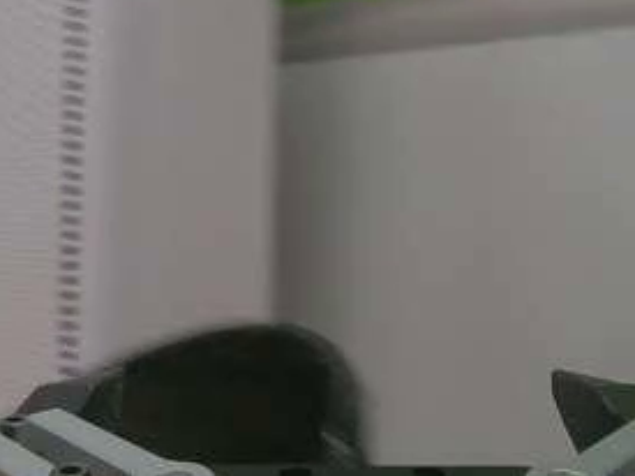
**depth of pixel x=70, y=333
Report lengths in centimeters. Just the number.**
84.7

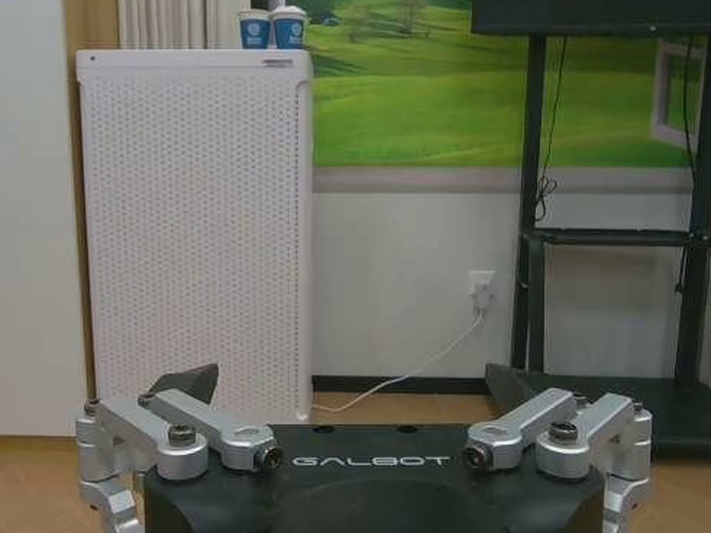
**depth of pixel x=594, y=183
Report lengths in centimeters. Just the number.**
189.5

